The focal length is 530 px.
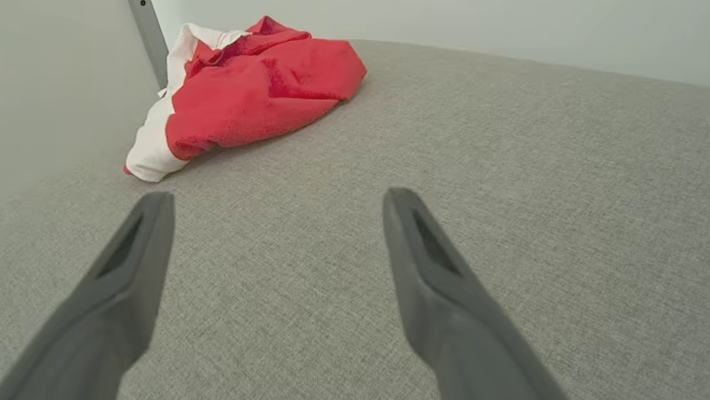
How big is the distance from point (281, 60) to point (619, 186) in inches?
9.93

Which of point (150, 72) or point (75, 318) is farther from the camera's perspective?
point (150, 72)

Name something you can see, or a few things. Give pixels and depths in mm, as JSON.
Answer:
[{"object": "garment", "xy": [254, 87], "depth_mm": 361}]

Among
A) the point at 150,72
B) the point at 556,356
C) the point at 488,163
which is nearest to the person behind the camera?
the point at 556,356

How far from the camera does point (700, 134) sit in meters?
0.28

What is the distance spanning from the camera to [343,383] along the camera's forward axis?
19.9 cm

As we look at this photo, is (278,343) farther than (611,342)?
Yes

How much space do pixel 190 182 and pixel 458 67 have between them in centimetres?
22.2

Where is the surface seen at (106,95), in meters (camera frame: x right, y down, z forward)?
(-0.489, -0.209, 0.994)

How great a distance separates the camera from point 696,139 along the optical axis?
0.911ft

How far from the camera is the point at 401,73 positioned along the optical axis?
42.4 centimetres

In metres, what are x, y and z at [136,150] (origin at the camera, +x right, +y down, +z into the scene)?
(-0.154, -0.036, 0.360)

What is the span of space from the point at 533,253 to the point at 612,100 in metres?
0.15

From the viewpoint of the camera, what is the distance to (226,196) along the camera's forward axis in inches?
12.56

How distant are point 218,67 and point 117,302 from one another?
0.38 metres

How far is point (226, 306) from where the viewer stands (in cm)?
24.5

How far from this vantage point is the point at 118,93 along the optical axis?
3.317 feet

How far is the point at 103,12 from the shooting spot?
0.95 m
